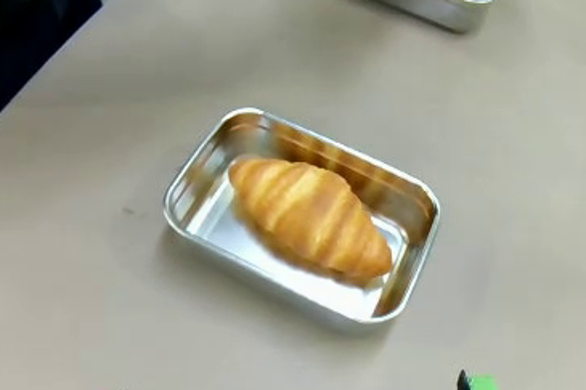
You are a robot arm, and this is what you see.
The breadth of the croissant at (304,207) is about 2.8 inches.
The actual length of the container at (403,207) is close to 7.8 inches.
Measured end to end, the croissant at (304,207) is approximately 5.1 inches.
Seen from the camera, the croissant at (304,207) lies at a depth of 17.1 inches.
